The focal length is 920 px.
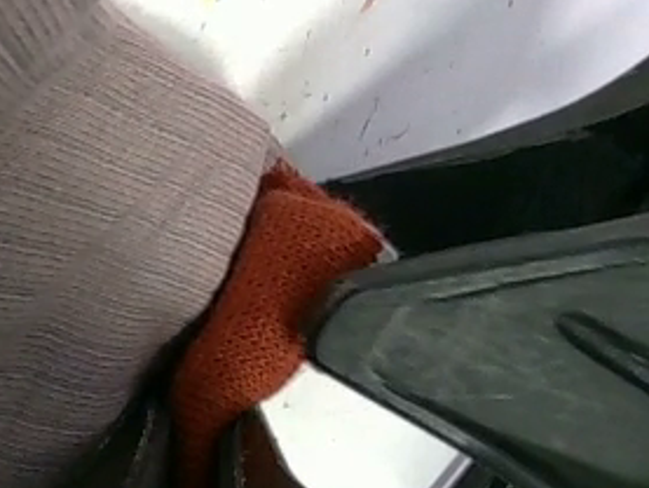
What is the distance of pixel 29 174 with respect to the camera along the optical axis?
100mm

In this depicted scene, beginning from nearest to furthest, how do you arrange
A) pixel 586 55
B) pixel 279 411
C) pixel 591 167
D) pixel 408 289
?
pixel 408 289 < pixel 591 167 < pixel 279 411 < pixel 586 55

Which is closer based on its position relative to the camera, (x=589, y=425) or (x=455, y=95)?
(x=589, y=425)

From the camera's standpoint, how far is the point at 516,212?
172 millimetres

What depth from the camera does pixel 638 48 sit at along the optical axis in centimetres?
37.1

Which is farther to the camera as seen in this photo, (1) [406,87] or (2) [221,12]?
(1) [406,87]

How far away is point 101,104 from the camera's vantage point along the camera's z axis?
0.346 ft

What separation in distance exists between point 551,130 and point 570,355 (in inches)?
2.18

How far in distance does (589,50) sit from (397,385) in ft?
0.68

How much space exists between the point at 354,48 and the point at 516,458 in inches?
2.94

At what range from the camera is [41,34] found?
3.51 inches

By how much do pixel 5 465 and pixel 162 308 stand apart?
30mm

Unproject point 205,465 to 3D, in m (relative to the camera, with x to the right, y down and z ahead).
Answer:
(-0.014, 0.026, 0.106)

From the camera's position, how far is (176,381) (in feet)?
0.43

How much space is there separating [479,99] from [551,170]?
65mm

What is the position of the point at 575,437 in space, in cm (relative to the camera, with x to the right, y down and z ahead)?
(3.7, 2.9, 13.8)

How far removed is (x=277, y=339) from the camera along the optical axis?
132 millimetres

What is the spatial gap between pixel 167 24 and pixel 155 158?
0.02 metres

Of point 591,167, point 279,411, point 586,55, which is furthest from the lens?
point 586,55

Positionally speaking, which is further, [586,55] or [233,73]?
[586,55]

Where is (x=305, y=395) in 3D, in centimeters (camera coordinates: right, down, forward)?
(-0.5, 3.6, 21.7)

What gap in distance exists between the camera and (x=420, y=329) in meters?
0.13

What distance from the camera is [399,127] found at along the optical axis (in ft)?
0.65
